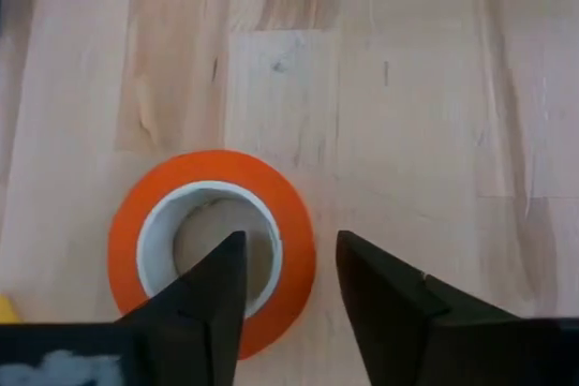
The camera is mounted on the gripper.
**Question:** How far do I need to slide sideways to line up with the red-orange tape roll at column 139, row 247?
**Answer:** Left: 45 mm

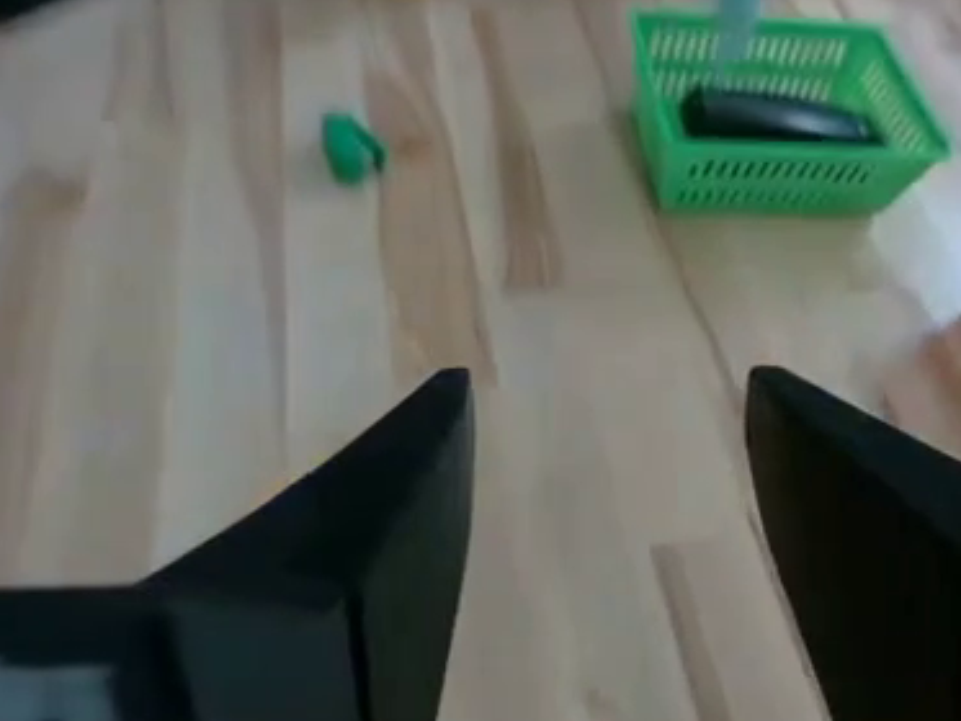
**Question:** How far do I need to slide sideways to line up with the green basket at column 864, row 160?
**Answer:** Right: 142 mm

